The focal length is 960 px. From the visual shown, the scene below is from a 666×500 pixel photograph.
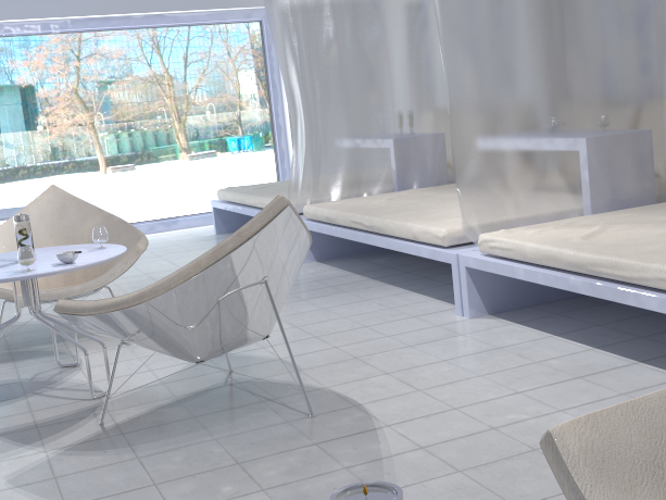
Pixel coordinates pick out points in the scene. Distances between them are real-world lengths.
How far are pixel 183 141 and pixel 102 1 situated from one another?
243cm

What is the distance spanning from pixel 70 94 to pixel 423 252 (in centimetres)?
659

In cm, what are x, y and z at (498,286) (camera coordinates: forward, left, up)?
(446, -77, -17)

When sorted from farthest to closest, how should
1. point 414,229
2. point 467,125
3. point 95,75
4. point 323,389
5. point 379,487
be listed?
1. point 95,75
2. point 414,229
3. point 467,125
4. point 323,389
5. point 379,487

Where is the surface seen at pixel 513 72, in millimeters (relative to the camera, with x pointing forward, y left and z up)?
(4436, -841, 828)

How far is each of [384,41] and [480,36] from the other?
224 cm

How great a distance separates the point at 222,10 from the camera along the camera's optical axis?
29.8 ft

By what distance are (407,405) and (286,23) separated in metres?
3.66

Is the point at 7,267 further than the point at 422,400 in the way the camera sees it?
Yes

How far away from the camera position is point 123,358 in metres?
4.40

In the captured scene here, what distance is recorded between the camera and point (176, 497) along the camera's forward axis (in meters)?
2.73

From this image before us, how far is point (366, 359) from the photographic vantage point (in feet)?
12.9

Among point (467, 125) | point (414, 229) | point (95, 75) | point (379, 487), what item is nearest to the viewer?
point (379, 487)

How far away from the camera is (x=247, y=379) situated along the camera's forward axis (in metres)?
3.83

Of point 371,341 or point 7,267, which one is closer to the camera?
point 7,267

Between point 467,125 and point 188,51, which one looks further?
point 188,51

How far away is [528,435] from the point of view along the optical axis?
2885mm

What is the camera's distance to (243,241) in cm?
313

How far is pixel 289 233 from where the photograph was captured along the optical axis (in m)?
3.28

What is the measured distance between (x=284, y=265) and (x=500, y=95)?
5.32 ft

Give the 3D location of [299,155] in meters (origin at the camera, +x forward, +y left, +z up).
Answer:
(6.47, 0.22, 0.63)

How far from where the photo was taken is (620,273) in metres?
3.37

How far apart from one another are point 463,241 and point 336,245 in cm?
203
